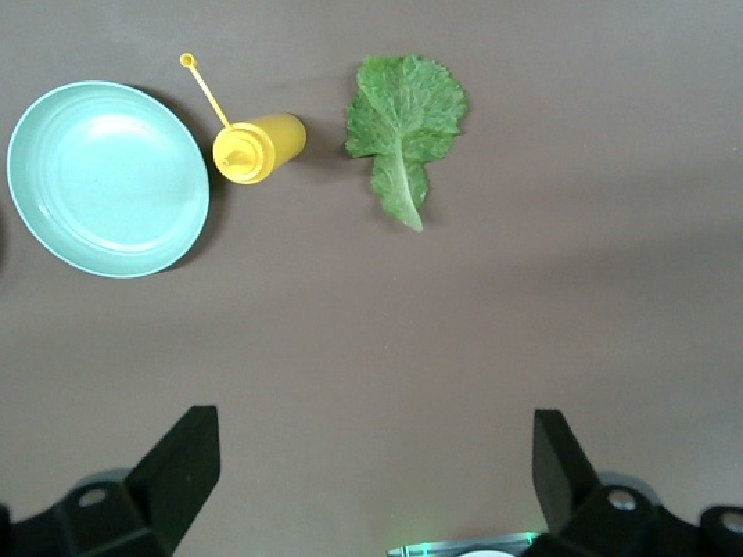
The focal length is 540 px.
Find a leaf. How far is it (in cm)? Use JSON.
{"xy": [405, 112], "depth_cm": 52.5}
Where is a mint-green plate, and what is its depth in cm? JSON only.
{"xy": [106, 172], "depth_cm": 54.7}
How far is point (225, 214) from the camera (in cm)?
56.5
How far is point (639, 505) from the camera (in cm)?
10.2
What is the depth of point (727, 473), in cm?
65.5
